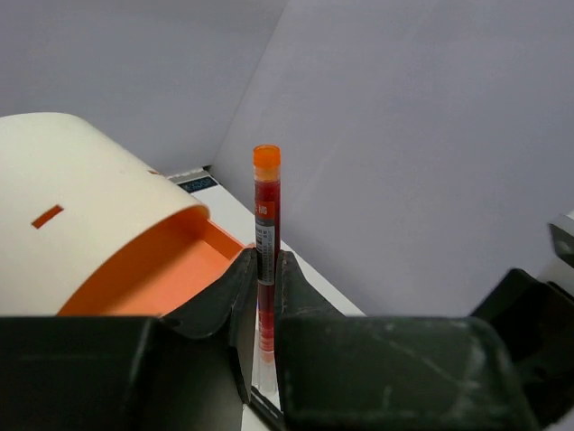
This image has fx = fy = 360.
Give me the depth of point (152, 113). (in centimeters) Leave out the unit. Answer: 62.1
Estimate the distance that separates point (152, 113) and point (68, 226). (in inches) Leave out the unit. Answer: 16.6
